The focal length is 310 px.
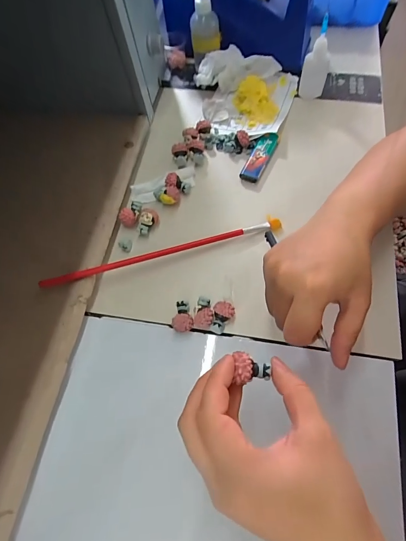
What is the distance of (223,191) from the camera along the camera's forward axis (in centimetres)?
37.1

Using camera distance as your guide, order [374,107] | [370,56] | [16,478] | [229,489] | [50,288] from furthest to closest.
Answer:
[370,56], [374,107], [50,288], [16,478], [229,489]

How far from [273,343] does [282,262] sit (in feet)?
0.321

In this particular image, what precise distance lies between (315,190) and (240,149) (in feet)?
0.349

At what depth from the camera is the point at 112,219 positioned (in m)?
0.344

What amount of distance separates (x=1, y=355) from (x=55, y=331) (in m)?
0.051

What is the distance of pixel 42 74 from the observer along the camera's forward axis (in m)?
0.430

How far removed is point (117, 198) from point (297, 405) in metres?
0.283

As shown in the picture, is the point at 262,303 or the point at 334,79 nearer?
the point at 262,303

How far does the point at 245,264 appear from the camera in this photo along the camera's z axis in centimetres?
32.4

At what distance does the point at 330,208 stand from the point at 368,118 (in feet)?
0.781

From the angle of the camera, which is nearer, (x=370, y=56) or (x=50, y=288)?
(x=50, y=288)

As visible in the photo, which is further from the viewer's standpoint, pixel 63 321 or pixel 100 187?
pixel 100 187

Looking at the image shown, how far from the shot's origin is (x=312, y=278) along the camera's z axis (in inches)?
7.88

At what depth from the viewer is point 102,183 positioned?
1.217 ft

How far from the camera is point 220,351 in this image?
289 millimetres

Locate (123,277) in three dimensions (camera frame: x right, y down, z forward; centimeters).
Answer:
(-8.1, 0.8, 32.6)

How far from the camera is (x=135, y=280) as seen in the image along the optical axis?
32.4cm

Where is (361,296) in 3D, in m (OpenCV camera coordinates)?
(0.113, 0.018, 0.214)

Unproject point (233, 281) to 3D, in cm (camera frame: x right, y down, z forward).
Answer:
(3.1, 1.1, 31.8)

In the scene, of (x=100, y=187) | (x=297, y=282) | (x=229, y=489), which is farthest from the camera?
(x=100, y=187)

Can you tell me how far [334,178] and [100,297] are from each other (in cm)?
30.2

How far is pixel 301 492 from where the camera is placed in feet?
0.468
